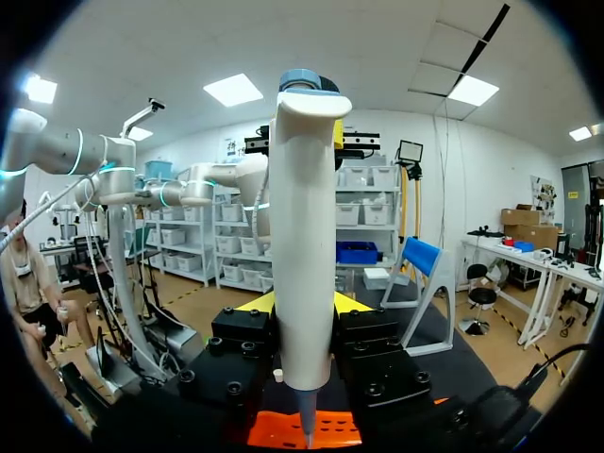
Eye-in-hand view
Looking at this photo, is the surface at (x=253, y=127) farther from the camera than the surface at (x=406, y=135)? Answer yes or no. yes
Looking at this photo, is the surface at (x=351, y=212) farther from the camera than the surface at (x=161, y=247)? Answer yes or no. no
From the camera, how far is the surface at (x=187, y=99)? ~2.02 meters
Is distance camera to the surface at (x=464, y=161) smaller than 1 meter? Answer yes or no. no
